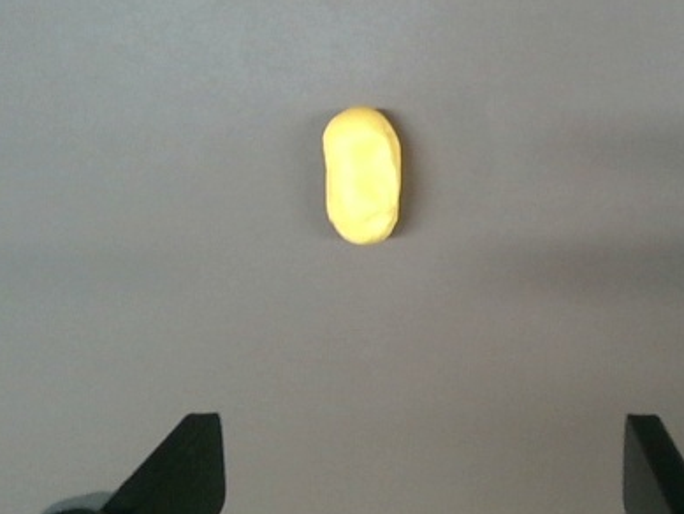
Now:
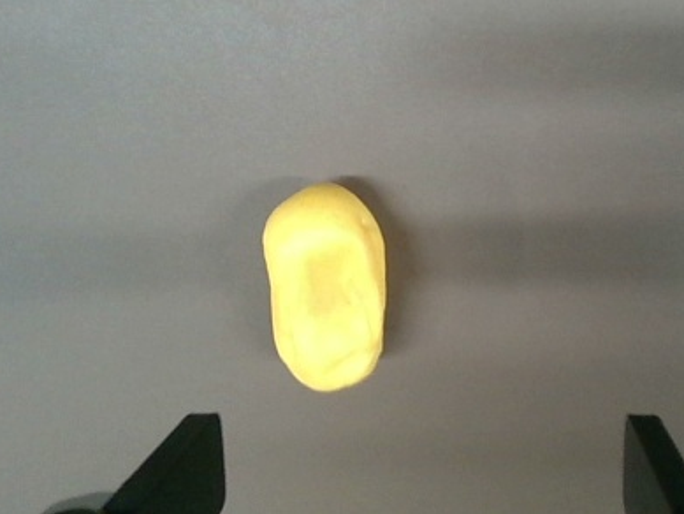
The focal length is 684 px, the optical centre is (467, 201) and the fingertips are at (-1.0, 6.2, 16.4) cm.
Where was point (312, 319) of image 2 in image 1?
[352, 186]
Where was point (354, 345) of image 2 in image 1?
[379, 207]
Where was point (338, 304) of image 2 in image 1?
[370, 178]
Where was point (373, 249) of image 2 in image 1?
[393, 146]
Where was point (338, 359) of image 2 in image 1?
[368, 216]
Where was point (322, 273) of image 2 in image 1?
[361, 157]
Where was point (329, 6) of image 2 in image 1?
out of view
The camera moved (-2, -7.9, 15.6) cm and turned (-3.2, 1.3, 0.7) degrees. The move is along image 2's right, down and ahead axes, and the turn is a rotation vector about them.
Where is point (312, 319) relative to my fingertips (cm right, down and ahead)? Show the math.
Same point in image 1: (352, 186)
Lens distortion: small
Without the rotation = (352, 186) rotated by (3.2, -1.3, -0.7) degrees = (335, 149)
Shift in y = 149 - 319 = -170 px
Pixels from centre = 149 - 201 = -52 px
Depth = (focal length * move down - pixels from centre * move ahead) / shift = (684 * (-7.9) - (-52) * 15.6) / (-170) = (-5403.6 - (-811.2)) / (-170) = -4592.4 / (-170) = 27.0 cm
Right of the camera = (x - centre x) * depth / focal length = (312 - 467) * 27.0 / 684 = -6.1 cm
Down from the camera = (y - centre y) * depth / focal length = (319 - 201) * 27.0 / 684 = 4.7 cm
Offset = (right, down, depth) - fingertips = (-6.1, 4.7, 27.0) - (-1.0, 6.2, 16.4) = (-5.1, -1.5, 10.6) cm
Would the fingertips close on that exact spot? no
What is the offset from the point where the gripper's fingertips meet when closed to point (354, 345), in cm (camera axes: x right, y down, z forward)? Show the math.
Same point in image 1: (379, 207)
Lens distortion: small
Without the rotation = (379, 207) rotated by (3.2, -1.3, -0.7) degrees = (363, 170)
Shift in y = 170 - 345 = -175 px
Pixels from centre = 170 - 201 = -31 px
Depth = (focal length * move down - pixels from centre * move ahead) / shift = (684 * (-7.9) - (-31) * 15.6) / (-175) = (-5403.6 - (-483.6)) / (-175) = -4920 / (-175) = 28.1 cm
Right of the camera = (x - centre x) * depth / focal length = (354 - 467) * 28.1 / 684 = -4.6 cm
Down from the camera = (y - centre y) * depth / focal length = (345 - 201) * 28.1 / 684 = 5.9 cm
Offset = (right, down, depth) - fingertips = (-4.6, 5.9, 28.1) - (-1.0, 6.2, 16.4) = (-3.6, -0.3, 11.7) cm
Would the fingertips close on that exact spot? no
